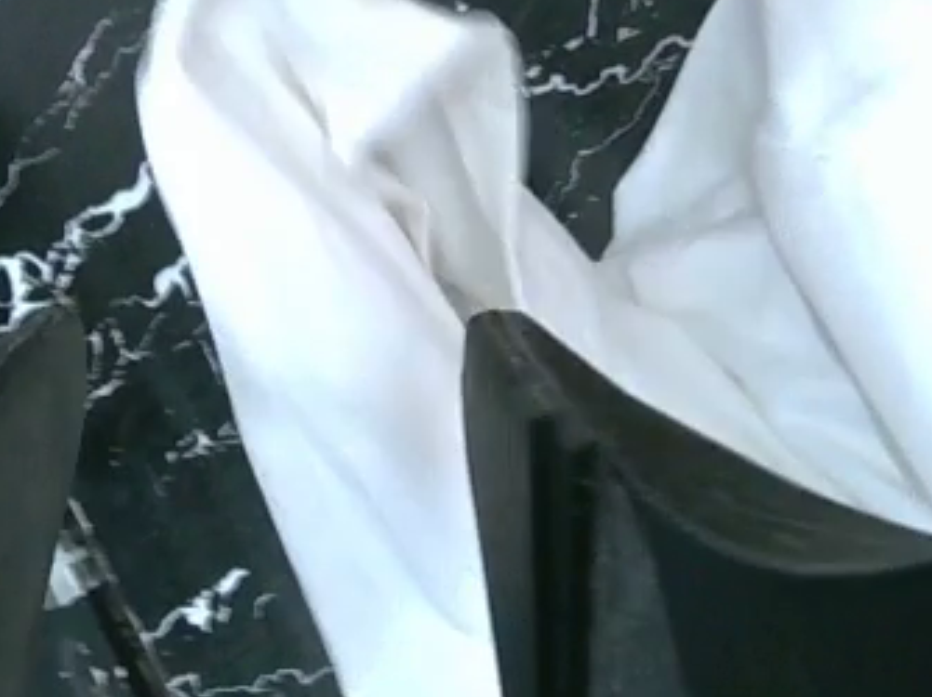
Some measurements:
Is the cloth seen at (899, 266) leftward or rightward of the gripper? Right, as far as I can tell.
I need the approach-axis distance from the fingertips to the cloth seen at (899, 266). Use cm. It's 4.2 cm.
